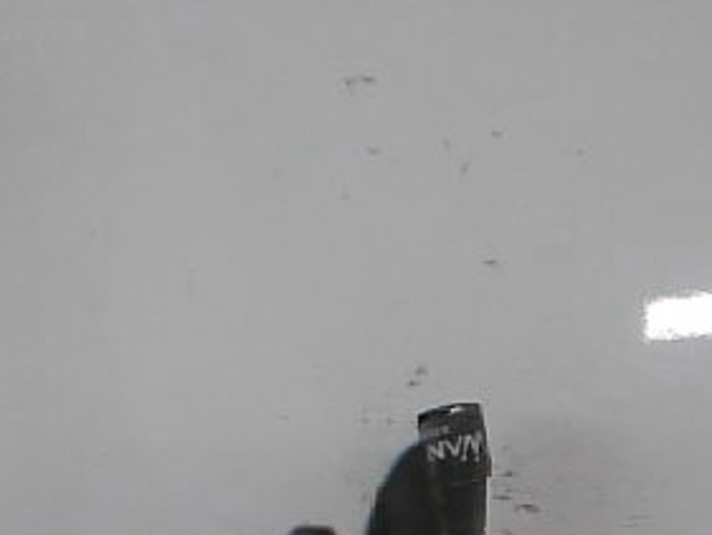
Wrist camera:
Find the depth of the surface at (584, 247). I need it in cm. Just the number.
37.1
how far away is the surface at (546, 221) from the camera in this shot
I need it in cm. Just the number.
37.4
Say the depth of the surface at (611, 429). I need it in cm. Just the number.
36.5
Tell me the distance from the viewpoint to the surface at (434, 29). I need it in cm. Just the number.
38.6
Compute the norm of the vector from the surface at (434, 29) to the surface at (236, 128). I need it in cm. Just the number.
6.9
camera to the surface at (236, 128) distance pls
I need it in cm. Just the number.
39.5
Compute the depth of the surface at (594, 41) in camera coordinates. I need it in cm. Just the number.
37.6
